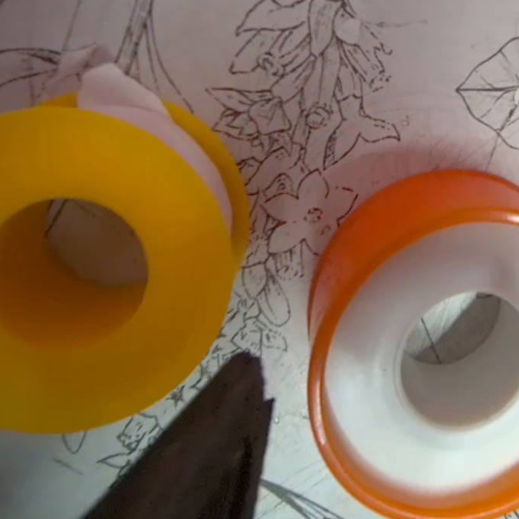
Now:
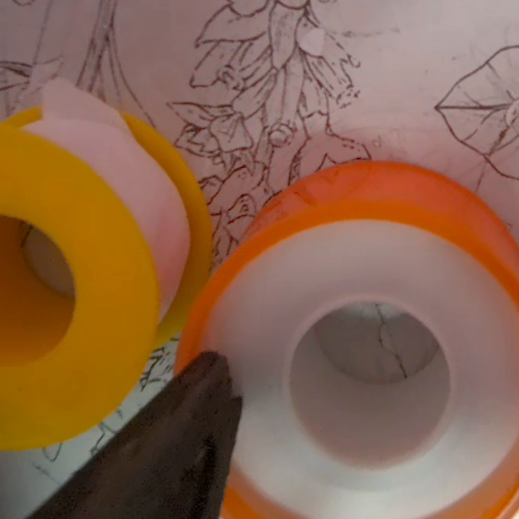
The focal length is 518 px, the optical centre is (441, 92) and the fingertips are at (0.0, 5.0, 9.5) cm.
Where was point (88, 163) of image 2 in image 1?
[162, 146]
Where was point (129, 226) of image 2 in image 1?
[204, 204]
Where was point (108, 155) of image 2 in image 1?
[171, 137]
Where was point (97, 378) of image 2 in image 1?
[166, 351]
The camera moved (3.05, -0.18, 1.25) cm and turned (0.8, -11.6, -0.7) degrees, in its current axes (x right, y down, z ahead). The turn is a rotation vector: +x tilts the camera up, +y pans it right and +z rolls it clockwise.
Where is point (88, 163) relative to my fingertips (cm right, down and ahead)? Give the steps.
Same point in image 1: (162, 146)
Lens distortion: small
With the camera's turn undone = (162, 146) rotated by (-0.8, 11.6, 0.7) degrees = (285, 146)
Shift in x = 285 - 88 = 197 px
Pixels from centre = 285 - 441 = -156 px
Depth = (focal length * move right - pixels from centre * move ahead) / shift = (518 * 3.05 - (-156) * 1.25) / 197 = (1579.9 - (-195)) / 197 = 1774.9 / 197 = 9.0 cm
Right of the camera = (x - centre x) * depth / focal length = (88 - 441) * 9.0 / 518 = -6.1 cm
Down from the camera = (y - centre y) * depth / focal length = (163 - 92) * 9.0 / 518 = 1.2 cm
From the fingertips = (right, down, depth) - fingertips = (-6.1, 1.2, 9.0) - (0.0, 5.0, 9.5) = (-6.1, -3.8, -0.5) cm
Between the fingers? no
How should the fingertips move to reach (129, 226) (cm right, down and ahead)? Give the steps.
Same point in image 1: (204, 204)
Lens distortion: small
With the camera's turn undone = (204, 204) rotated by (-0.8, 11.6, 0.7) degrees = (320, 202)
Shift in x = 320 - 129 = 191 px
Pixels from centre = 320 - 441 = -121 px
Depth = (focal length * move right - pixels from centre * move ahead) / shift = (518 * 3.05 - (-121) * 1.25) / 191 = (1579.9 - (-151.25)) / 191 = 1731.15 / 191 = 9.1 cm
Right of the camera ~ -5.4 cm
Down from the camera ~ 2.2 cm
From the fingertips = (right, down, depth) - fingertips = (-5.4, 2.2, 9.1) - (0.0, 5.0, 9.5) = (-5.4, -2.8, -0.4) cm
Between the fingers? no
